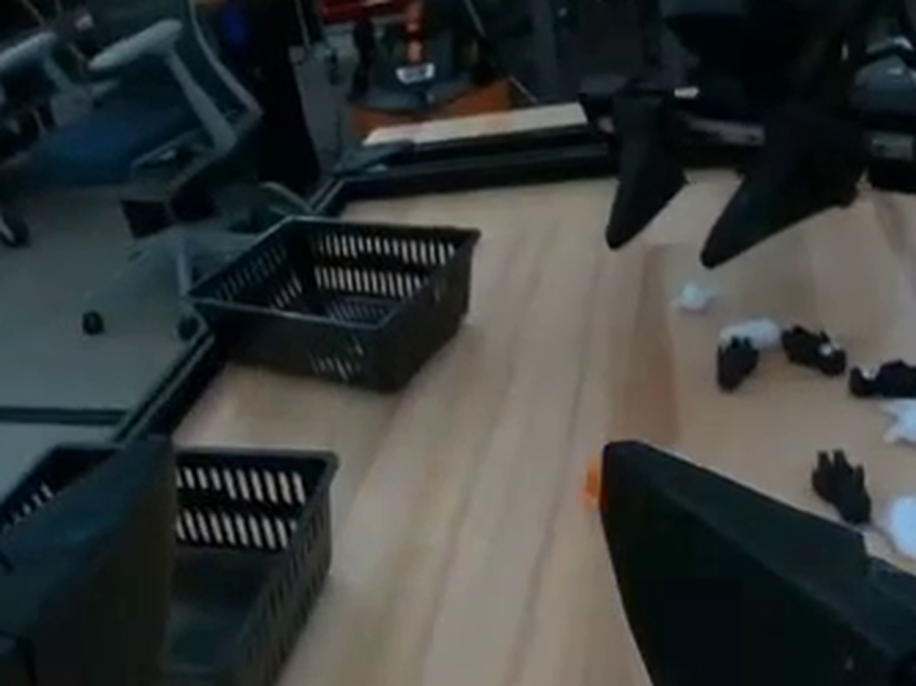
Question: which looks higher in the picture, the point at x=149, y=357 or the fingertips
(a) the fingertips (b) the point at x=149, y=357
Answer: (b) the point at x=149, y=357

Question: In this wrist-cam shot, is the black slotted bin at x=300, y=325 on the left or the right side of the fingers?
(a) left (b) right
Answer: (a) left

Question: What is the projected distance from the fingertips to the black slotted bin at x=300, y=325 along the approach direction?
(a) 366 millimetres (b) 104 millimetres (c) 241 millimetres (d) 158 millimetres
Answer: (a) 366 millimetres

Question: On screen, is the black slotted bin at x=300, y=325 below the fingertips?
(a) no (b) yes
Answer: (a) no

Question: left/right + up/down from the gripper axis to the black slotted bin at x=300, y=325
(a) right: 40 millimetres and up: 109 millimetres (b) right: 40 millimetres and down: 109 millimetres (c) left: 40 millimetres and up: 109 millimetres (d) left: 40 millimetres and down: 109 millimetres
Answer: (d) left: 40 millimetres and down: 109 millimetres

